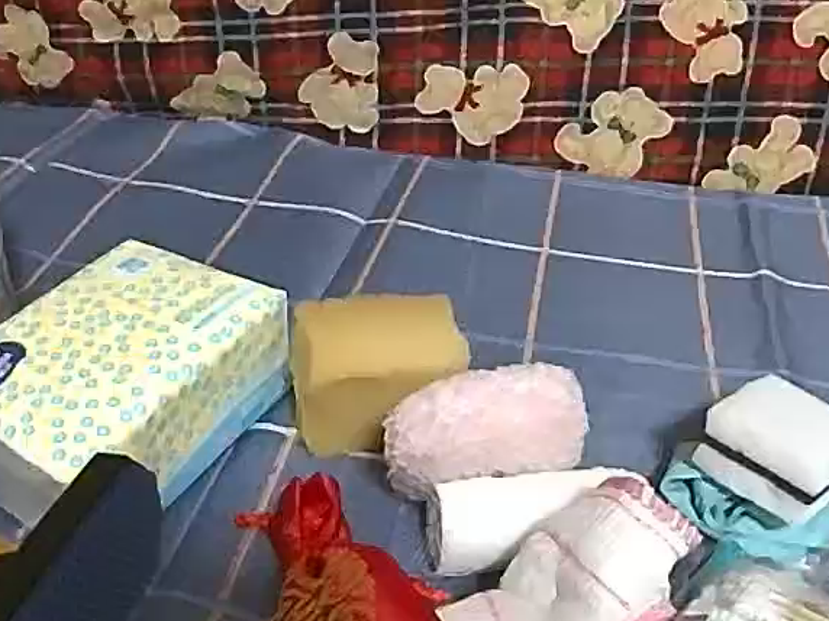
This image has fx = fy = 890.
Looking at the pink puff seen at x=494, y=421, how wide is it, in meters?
Somewhere near 0.037 meters.

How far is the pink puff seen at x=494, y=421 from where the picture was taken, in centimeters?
It's roughly 29.6 centimeters from the lens.

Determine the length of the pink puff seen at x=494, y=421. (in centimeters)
About 7.0 centimeters.

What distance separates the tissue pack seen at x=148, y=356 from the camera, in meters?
Roughly 0.304 meters.

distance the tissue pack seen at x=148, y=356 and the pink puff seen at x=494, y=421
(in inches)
5.1 inches

